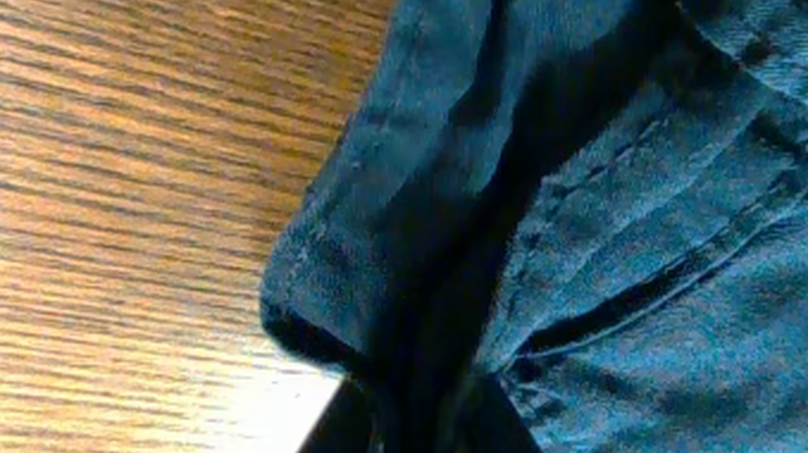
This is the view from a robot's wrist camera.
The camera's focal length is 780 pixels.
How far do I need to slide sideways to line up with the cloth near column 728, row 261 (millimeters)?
right 38 millimeters
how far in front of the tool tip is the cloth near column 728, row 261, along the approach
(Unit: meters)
0.006 meters
